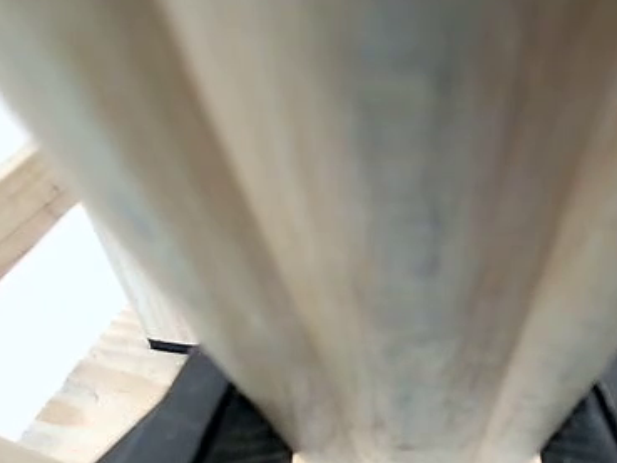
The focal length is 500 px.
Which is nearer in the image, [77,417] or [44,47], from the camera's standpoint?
[44,47]

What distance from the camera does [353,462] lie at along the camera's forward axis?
0.256 ft

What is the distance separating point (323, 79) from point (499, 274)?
0.087 ft

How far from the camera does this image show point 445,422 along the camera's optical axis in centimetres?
6.3

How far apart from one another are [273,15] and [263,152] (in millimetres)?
12

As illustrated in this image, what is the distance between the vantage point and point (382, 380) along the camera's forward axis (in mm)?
60

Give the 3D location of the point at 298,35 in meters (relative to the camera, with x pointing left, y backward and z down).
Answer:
(0.000, -0.038, -0.014)

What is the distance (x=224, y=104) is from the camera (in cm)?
4.5

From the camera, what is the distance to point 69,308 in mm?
363

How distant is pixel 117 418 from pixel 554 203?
23.7 centimetres

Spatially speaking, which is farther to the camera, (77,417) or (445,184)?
(77,417)

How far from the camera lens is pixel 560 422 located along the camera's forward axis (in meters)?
0.063

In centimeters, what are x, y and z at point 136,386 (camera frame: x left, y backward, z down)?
(7.9, -25.1, 7.3)

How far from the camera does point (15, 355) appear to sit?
33.6 centimetres

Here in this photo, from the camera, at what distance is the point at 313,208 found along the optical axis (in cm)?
4.8

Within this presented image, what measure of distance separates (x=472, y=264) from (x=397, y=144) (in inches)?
0.63

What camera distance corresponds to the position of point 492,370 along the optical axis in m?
0.057

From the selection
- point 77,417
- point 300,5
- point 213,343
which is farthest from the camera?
point 77,417

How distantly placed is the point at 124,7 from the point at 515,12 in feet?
0.091

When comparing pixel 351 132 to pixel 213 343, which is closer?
pixel 351 132

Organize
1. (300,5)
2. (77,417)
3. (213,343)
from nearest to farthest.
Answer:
1. (300,5)
2. (213,343)
3. (77,417)

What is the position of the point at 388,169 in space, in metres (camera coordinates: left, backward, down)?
(-0.007, -0.042, -0.005)
